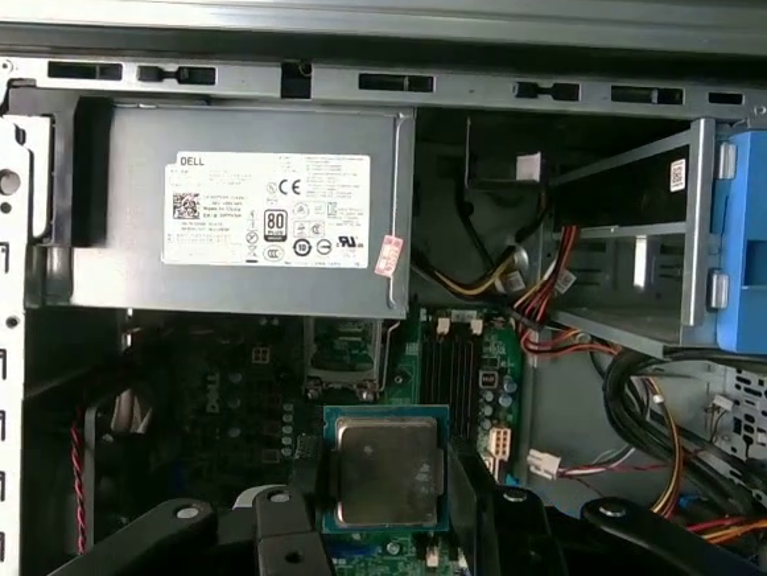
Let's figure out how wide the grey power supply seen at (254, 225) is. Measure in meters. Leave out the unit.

0.079

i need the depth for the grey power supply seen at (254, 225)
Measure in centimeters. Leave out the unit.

19.8

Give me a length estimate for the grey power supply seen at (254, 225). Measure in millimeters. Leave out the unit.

115

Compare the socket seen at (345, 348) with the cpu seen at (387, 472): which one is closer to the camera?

cpu

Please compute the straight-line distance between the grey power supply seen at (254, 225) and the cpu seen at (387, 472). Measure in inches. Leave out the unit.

4.0

